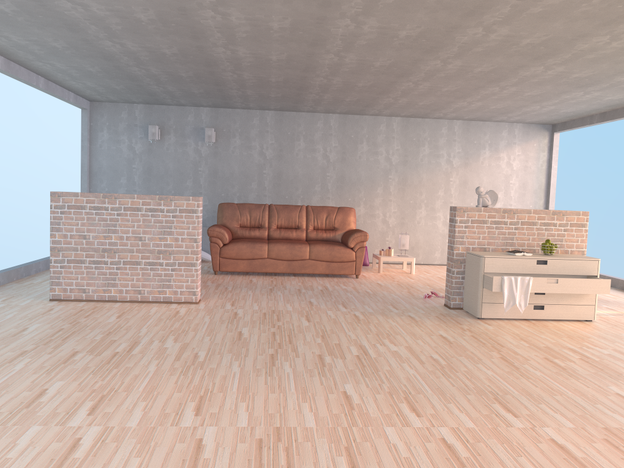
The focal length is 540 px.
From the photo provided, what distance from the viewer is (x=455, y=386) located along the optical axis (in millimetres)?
3262

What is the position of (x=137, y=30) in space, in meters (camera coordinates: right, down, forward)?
(-1.50, -1.75, 4.65)

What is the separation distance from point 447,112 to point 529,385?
19.1 feet

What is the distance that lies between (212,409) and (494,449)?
1.38 meters

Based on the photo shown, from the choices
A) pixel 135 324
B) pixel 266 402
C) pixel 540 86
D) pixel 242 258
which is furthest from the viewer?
pixel 242 258

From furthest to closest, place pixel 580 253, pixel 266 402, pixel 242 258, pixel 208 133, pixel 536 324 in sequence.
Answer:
pixel 208 133 > pixel 242 258 > pixel 580 253 > pixel 536 324 > pixel 266 402

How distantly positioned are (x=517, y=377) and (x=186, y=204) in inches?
131

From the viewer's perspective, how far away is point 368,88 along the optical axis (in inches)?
266

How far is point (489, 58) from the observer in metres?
5.15

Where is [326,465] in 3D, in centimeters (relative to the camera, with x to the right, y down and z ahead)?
(6, 96, 225)

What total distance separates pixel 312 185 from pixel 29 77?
4357 millimetres

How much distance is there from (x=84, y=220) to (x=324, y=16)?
296 centimetres

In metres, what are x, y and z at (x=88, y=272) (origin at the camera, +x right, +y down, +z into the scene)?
(-2.16, 0.37, 5.25)

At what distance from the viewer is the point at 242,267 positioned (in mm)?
7275

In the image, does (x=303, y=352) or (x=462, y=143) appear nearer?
(x=303, y=352)

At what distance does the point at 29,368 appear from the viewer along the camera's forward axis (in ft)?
10.8

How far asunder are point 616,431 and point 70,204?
474 centimetres

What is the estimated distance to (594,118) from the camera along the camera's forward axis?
8.05m

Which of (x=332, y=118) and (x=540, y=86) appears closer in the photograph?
(x=540, y=86)

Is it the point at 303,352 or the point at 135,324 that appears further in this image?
the point at 135,324

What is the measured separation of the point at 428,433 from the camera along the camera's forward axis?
8.50ft

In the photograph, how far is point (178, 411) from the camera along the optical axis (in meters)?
2.74

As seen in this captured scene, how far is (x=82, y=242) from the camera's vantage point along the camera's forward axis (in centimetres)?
522
